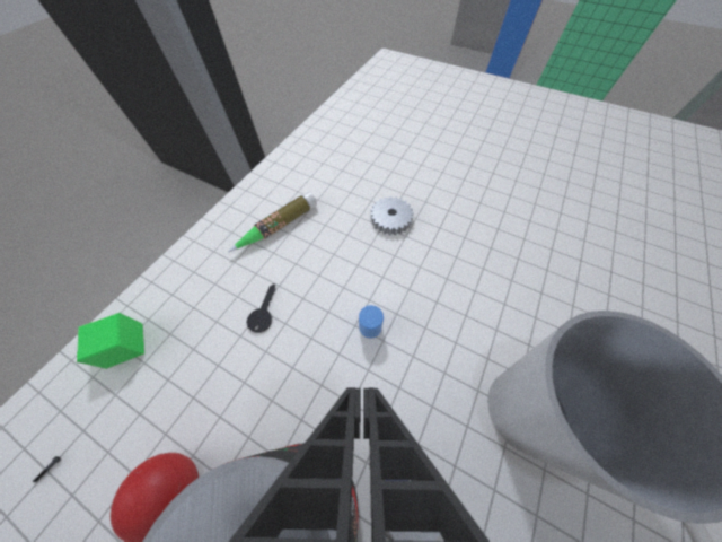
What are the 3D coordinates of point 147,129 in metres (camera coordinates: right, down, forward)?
(-1.115, -0.738, 1.428)

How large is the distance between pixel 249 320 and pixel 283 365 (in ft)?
0.165

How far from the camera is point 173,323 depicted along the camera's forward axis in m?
0.240

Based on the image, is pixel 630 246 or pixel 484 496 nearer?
pixel 484 496

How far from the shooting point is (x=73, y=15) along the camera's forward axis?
100.5 cm

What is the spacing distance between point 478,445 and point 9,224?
2352 millimetres

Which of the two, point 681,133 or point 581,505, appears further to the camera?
point 681,133

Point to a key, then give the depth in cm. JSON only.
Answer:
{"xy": [262, 314], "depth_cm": 24.1}

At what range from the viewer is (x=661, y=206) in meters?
0.304

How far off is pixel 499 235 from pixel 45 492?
413mm

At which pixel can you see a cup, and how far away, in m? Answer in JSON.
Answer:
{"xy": [619, 412], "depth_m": 0.164}

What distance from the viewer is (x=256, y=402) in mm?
209

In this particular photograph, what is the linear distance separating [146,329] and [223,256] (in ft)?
0.292

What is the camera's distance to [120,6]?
2.835 ft

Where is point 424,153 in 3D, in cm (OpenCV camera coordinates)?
(8.1, -15.1, 35.0)

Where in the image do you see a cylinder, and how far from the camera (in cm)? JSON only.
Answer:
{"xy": [370, 321], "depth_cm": 21.2}

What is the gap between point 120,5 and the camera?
86.0 centimetres

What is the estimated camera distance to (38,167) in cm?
167.1

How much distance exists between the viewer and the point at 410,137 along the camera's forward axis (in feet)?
1.201

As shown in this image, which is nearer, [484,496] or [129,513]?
[129,513]

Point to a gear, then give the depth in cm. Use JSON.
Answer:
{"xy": [395, 210], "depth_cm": 29.0}

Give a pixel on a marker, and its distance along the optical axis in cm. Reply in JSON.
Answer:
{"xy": [278, 220], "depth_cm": 27.7}

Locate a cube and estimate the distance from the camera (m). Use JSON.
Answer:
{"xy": [109, 341], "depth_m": 0.203}
